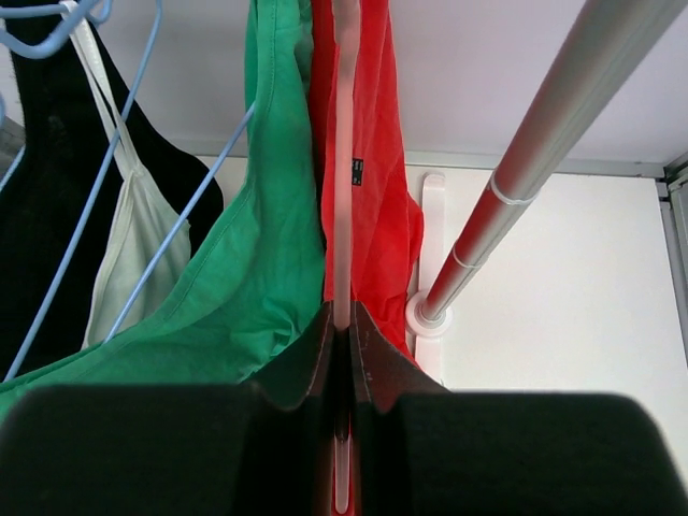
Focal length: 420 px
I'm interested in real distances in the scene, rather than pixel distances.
[INFO] the point at <641, 389> ↔ the point at <630, 63> distance: 51.1 centimeters
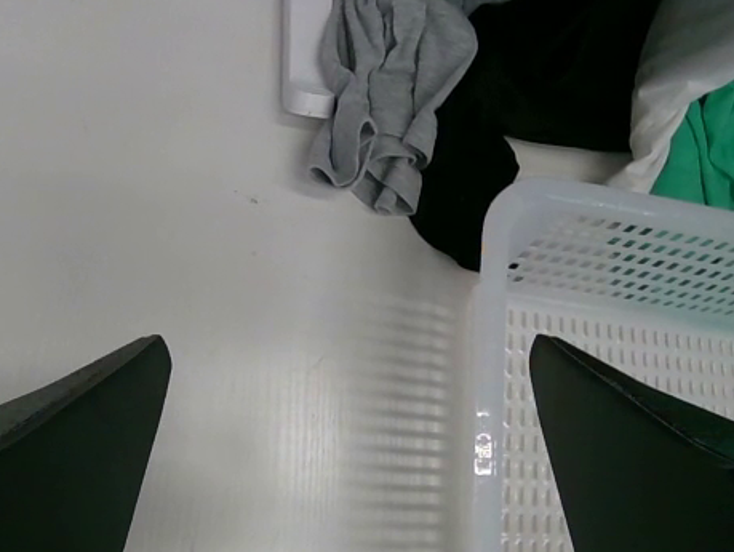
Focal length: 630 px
[INFO] the point at <24, 340> ↔ the point at <18, 21> distance: 19.4 centimeters
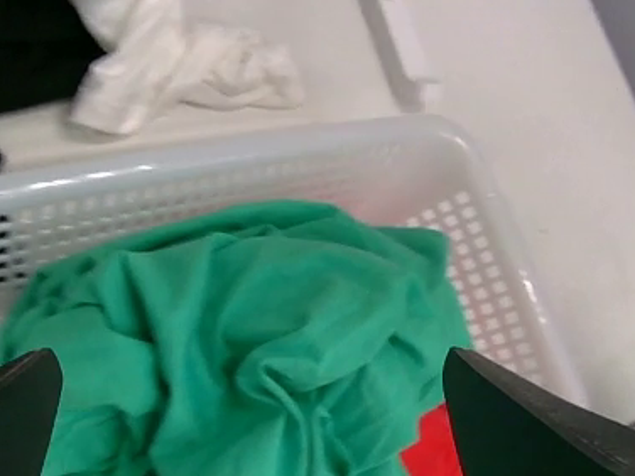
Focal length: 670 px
[INFO] the point at <232, 321> ↔ the point at <627, 377> distance: 44.9 centimeters
